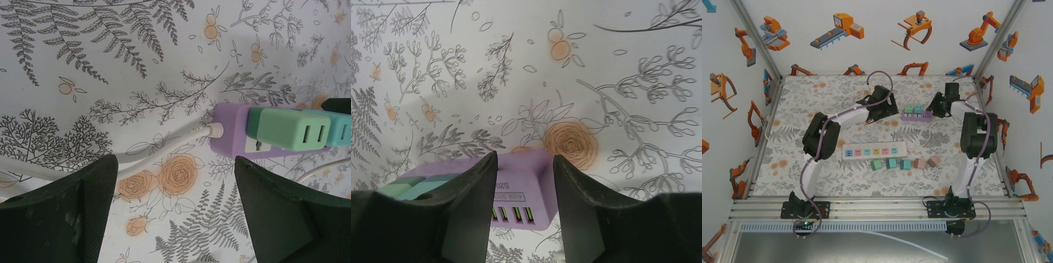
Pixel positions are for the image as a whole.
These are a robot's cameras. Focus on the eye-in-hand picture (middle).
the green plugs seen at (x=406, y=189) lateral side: left
